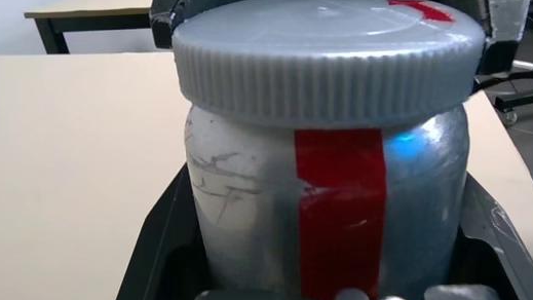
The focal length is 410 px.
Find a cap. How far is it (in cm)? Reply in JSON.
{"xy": [312, 59], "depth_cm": 5.7}
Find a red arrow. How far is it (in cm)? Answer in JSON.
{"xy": [433, 14], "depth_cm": 7.4}
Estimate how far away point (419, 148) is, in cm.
6.7
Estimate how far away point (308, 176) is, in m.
0.07
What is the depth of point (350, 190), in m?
0.07
